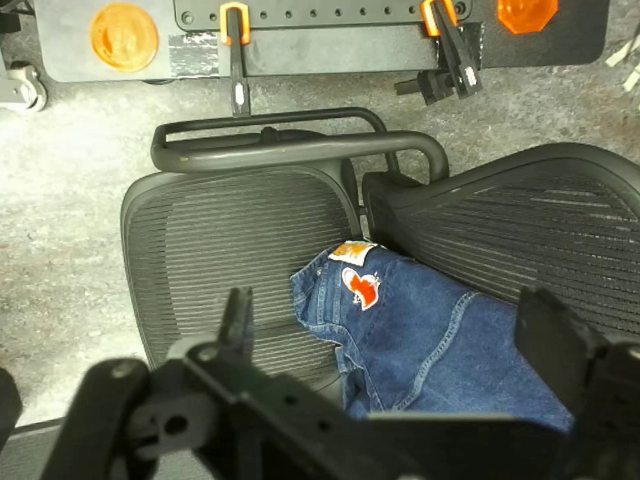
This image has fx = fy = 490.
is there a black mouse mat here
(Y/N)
N
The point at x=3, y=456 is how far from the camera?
1.433 meters
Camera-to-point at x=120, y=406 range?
0.094 meters
